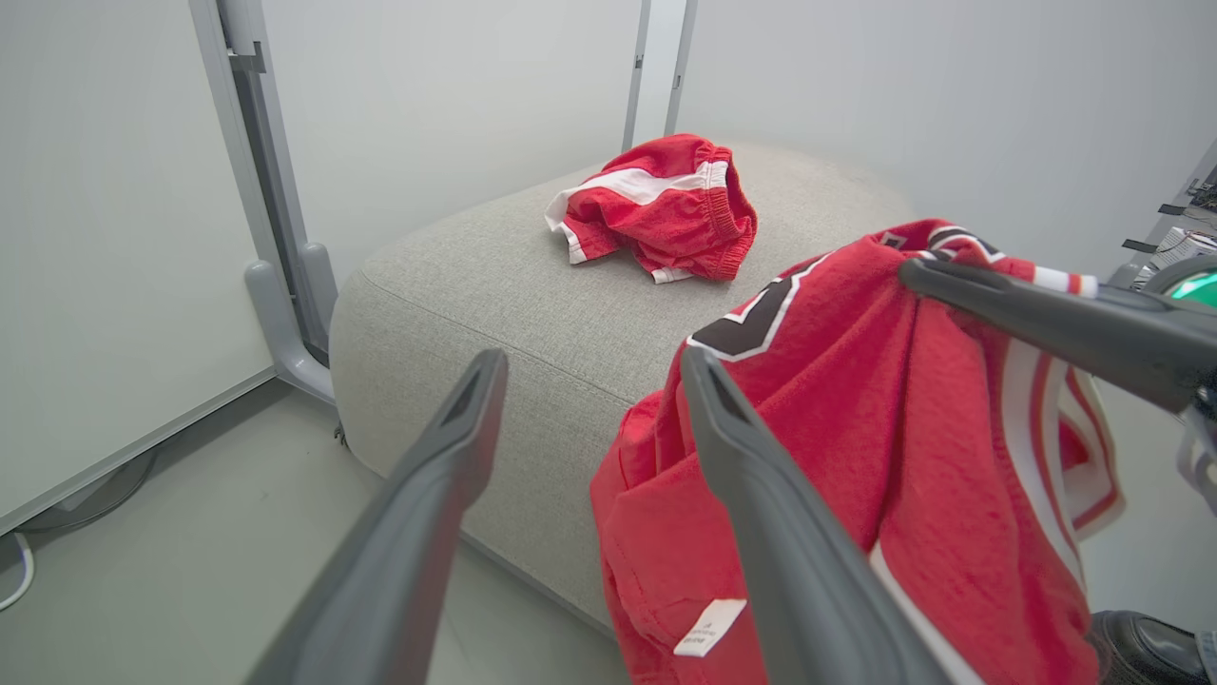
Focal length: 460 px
Q1. What size is the red garment at column 661, row 205 along its longest edge, in cm?
A1. 19.2 centimetres

Q2. What would you say the width of the red garment at column 661, row 205 is, in cm?
A2. 12.0 centimetres

Q3. What depth would a depth sensor at the camera report for the red garment at column 661, row 205, in cm?
A3. 37.5 centimetres

